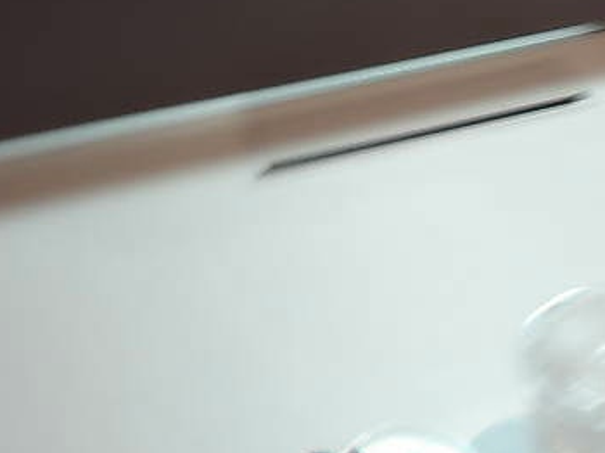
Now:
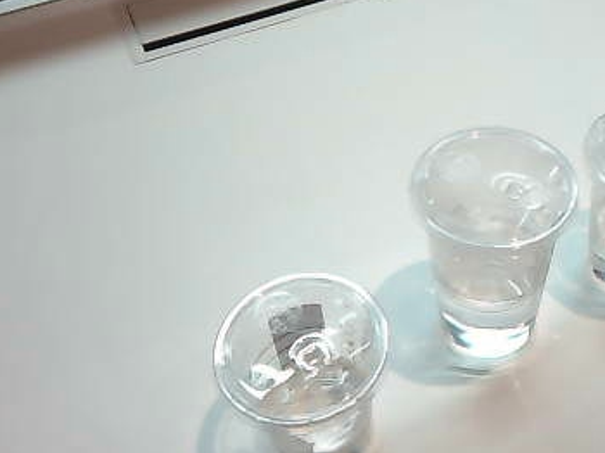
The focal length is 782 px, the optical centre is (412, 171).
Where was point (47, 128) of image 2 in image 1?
[173, 237]
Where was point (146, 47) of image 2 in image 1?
[270, 168]
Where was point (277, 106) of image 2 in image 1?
[386, 234]
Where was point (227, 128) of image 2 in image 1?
[337, 253]
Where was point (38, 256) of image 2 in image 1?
[151, 364]
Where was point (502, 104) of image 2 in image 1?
out of view
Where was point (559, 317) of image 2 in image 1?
out of view
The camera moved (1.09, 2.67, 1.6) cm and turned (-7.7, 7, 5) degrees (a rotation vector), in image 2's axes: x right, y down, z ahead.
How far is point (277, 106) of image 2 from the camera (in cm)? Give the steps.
In image 1: (386, 234)
Lens distortion: small
With the camera's turn undone = (386, 234) rotated by (7.7, -7, -5) degrees = (291, 135)
Shift in y = 135 - 106 = 29 px
Pixels from centre = 135 - 171 = -36 px
Depth = (focal length * move down - pixels from centre * move ahead) / shift = (782 * 2.67 - (-36) * 1.6) / 29 = (2087.94 - (-57.6)) / 29 = 2145.54 / 29 = 74.0 cm
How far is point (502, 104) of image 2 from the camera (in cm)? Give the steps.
In image 1: out of view, so can't triangulate
Depth ~ 72.7 cm
